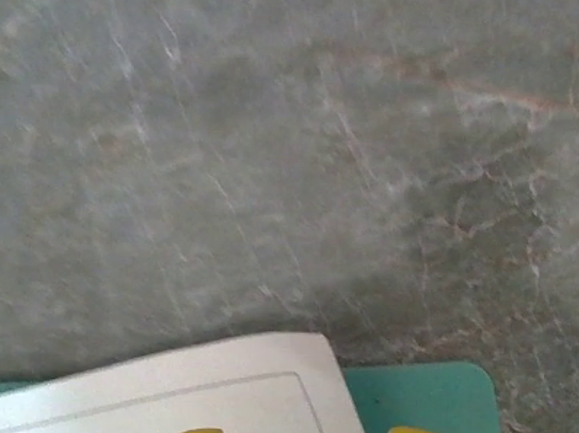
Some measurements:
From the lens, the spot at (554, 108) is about 10.8 cm away.
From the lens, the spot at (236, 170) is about 12.8 cm away.
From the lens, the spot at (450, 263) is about 11.5 cm away.
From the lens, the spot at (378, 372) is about 12.0 cm away.
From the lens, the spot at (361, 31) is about 11.9 cm away.
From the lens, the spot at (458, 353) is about 11.6 cm away.
